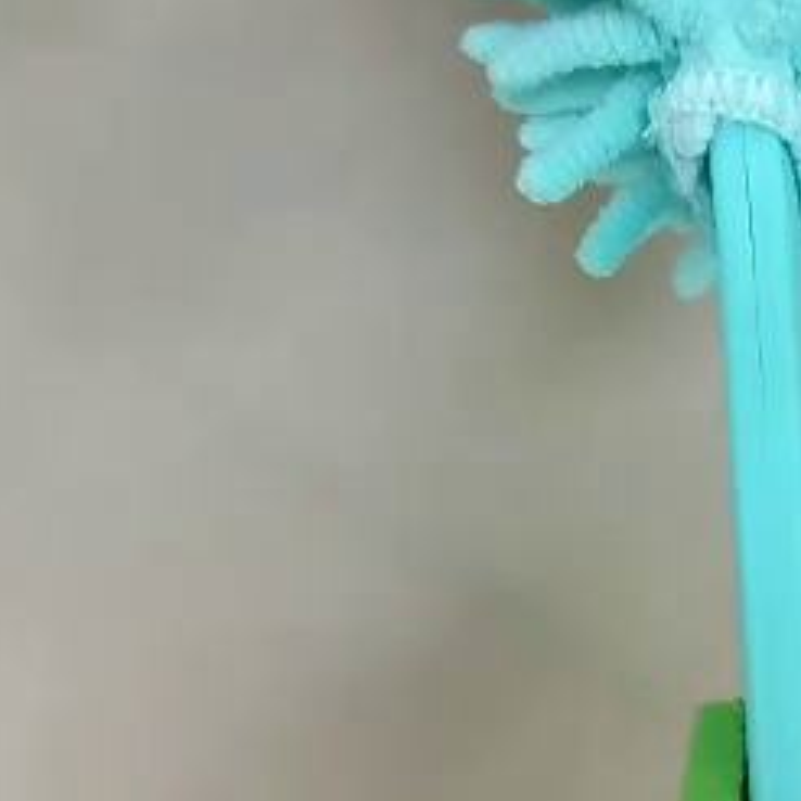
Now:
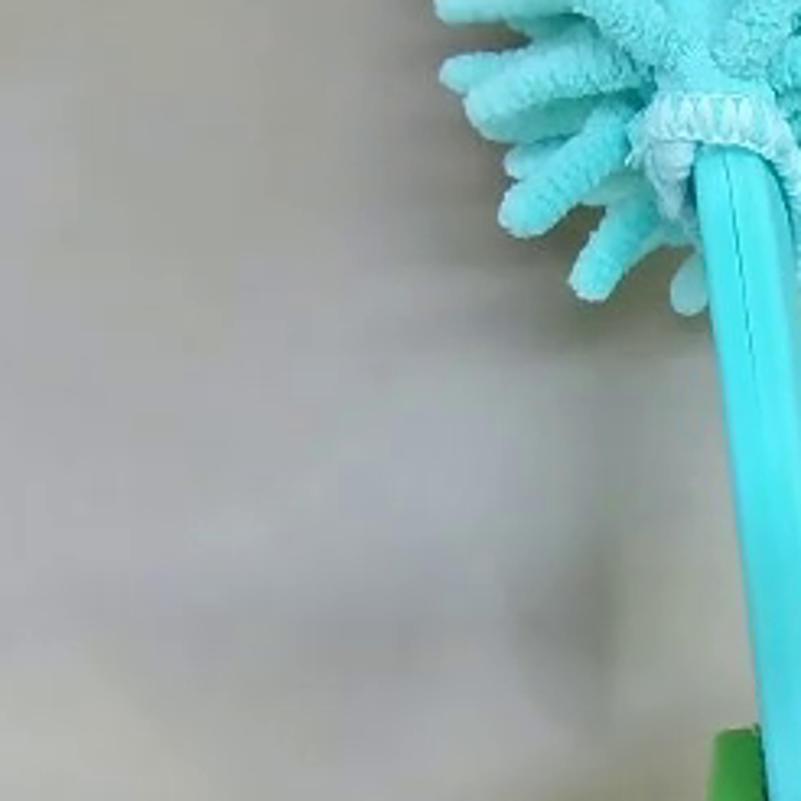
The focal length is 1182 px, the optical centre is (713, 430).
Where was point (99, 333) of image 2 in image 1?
[420, 65]
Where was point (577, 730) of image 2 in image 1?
hidden
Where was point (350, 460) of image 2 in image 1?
hidden
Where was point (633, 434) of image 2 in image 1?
hidden
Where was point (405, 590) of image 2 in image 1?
hidden
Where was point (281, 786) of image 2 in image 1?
[631, 302]
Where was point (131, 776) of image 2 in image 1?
[534, 332]
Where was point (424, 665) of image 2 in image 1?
hidden
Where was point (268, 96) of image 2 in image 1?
out of view
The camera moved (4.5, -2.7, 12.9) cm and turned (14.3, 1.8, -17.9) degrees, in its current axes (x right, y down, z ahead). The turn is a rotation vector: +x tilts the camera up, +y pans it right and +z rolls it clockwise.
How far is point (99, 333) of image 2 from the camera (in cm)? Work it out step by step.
Same point in image 1: (420, 65)
Lens distortion: too large to triangulate
Depth: about 19.8 cm
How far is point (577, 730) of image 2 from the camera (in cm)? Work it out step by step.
Same point in image 1: hidden, so can't triangulate
Depth: about 21.5 cm
